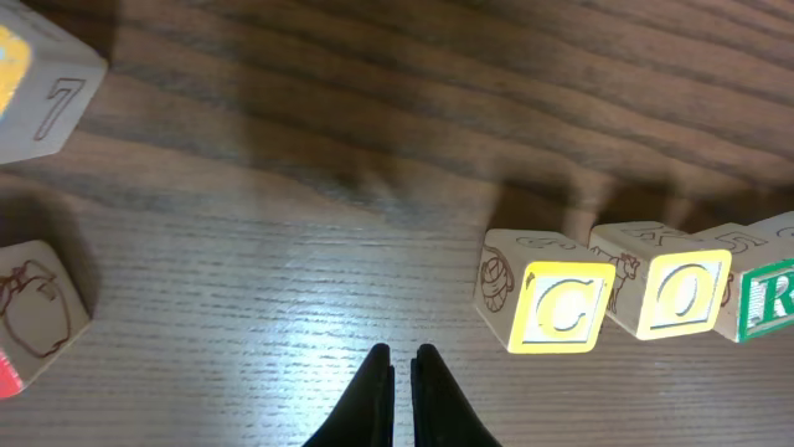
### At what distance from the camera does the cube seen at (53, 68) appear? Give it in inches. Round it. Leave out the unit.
3

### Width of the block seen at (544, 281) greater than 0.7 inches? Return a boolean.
True

